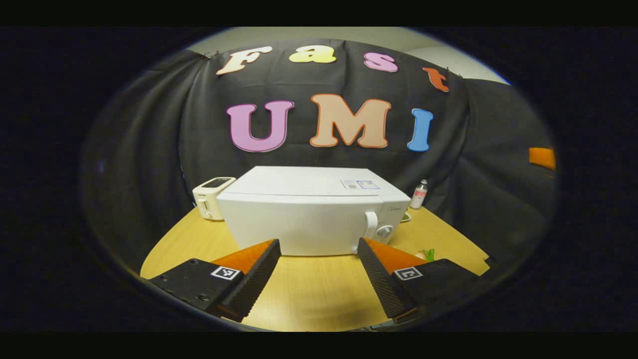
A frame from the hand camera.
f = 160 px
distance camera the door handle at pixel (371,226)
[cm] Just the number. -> 30.5
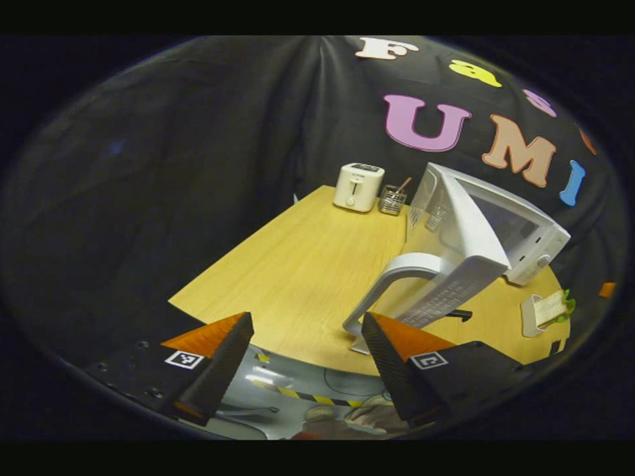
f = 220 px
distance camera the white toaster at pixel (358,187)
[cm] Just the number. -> 63.4
